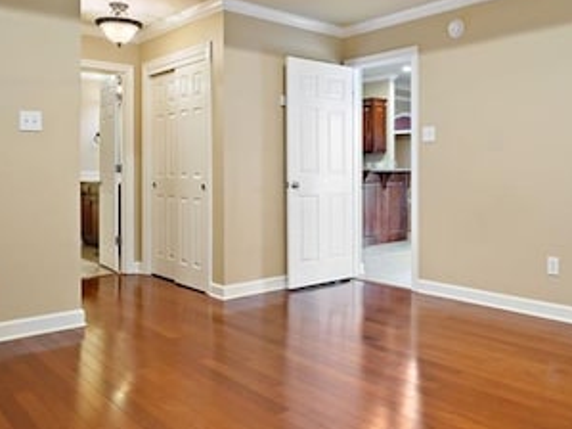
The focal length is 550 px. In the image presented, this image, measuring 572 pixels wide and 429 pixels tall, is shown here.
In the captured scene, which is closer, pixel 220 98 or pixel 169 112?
pixel 220 98

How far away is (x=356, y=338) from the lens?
361 centimetres

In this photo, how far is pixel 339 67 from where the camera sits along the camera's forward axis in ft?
17.0

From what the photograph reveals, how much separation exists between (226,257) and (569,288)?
2.70 meters

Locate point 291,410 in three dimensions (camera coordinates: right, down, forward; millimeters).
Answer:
(43, 887, 2588)

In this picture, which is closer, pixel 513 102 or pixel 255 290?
pixel 513 102

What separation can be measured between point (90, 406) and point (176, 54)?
3495 mm

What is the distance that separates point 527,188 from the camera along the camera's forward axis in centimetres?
396

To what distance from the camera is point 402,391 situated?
2731 mm

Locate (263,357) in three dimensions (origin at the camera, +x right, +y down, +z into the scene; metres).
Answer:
(-0.11, 0.82, 3.31)

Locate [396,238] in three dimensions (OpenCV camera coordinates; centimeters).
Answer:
(170, 35, 814)

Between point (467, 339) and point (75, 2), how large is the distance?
350 centimetres

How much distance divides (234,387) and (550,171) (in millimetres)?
2639

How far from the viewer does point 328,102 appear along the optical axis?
16.9 ft

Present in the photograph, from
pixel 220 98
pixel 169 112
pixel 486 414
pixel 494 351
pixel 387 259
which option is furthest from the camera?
pixel 387 259

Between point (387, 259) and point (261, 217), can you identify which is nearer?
point (261, 217)

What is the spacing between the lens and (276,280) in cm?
504

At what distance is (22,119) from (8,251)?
85cm

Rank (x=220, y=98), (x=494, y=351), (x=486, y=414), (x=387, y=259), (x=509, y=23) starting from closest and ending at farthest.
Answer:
(x=486, y=414) < (x=494, y=351) < (x=509, y=23) < (x=220, y=98) < (x=387, y=259)

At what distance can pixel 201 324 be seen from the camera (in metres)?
4.04

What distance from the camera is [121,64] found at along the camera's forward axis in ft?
19.3

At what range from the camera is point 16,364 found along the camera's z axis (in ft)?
11.0

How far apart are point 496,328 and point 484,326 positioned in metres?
0.08
